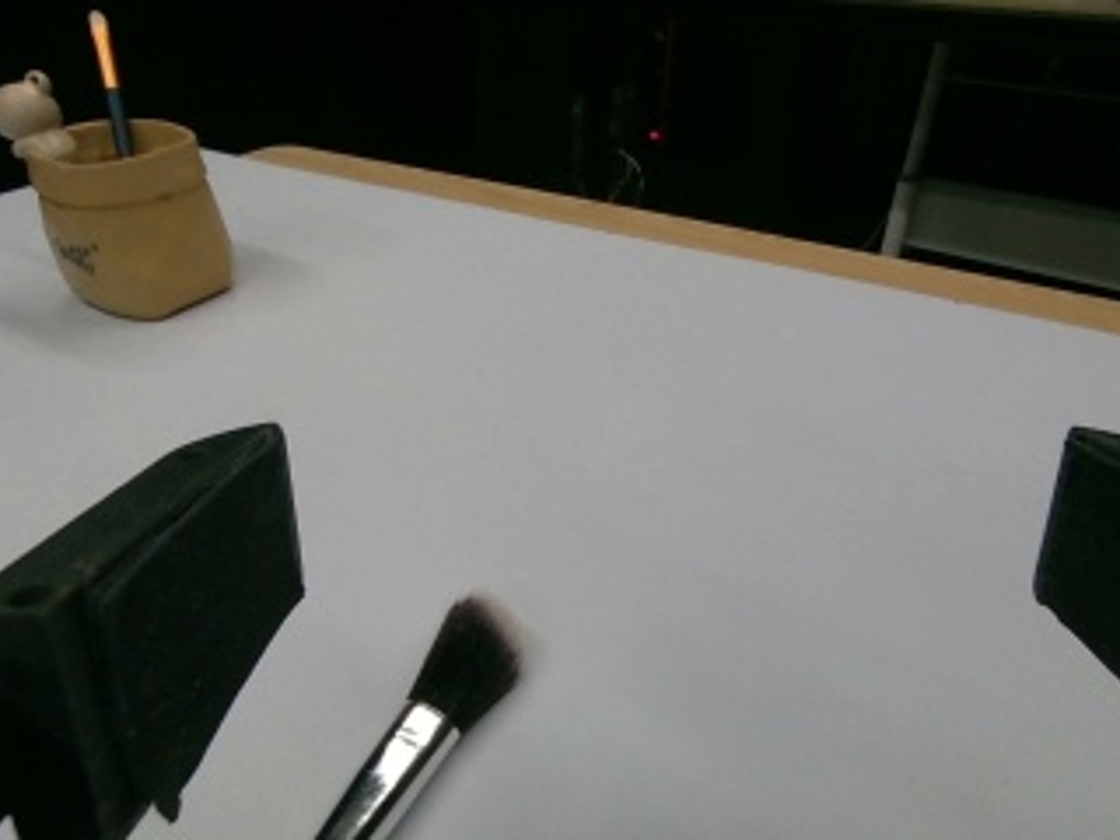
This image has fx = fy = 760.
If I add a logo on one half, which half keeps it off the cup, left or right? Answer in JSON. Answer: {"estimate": "right"}
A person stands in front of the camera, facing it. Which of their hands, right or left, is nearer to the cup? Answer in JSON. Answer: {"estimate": "right"}
